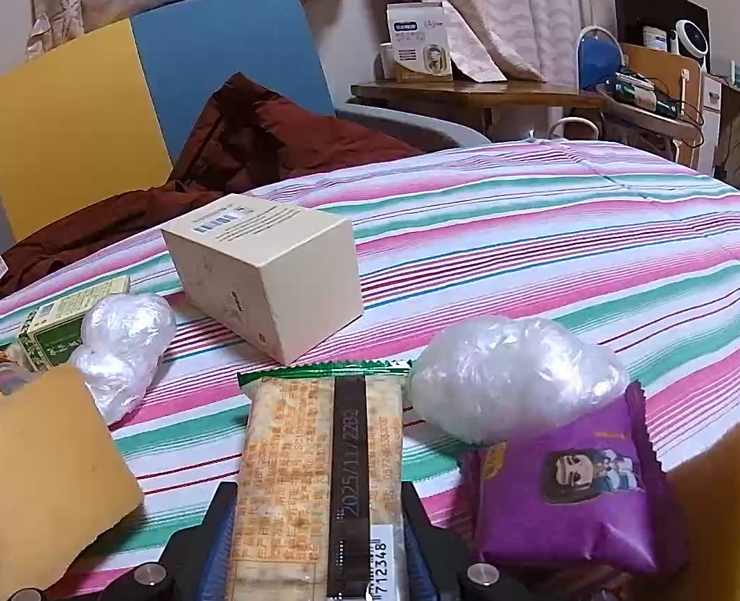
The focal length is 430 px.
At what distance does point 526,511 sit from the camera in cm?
8.4

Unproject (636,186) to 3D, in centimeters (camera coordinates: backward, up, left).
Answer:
(-36.3, 12.8, -27.1)

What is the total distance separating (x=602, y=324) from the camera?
7.36 inches

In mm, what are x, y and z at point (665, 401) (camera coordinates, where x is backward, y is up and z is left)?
(-139, -33, -122)

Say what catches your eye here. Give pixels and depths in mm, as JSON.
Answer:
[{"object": "cream box", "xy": [269, 273], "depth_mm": 159}, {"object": "striped cloth", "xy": [565, 221], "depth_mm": 288}, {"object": "cluttered wooden desk", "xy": [497, 93], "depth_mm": 806}, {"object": "chair", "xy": [81, 111], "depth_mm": 660}, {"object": "cracker packet", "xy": [316, 519], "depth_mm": 93}, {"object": "dark red garment", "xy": [269, 146], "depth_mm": 674}]

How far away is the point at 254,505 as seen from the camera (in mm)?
96

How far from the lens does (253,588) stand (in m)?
0.077

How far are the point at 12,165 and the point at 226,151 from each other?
0.473 metres

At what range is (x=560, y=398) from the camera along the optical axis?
111mm

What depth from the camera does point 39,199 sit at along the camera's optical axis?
2.188 feet

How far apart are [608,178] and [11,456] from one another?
19.14 inches

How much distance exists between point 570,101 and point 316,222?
3.311 ft

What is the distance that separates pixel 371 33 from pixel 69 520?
1388 mm

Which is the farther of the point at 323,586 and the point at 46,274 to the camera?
the point at 46,274

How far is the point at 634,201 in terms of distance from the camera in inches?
12.86

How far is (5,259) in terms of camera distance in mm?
629

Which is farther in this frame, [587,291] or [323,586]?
[587,291]

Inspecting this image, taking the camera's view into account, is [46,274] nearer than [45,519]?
No
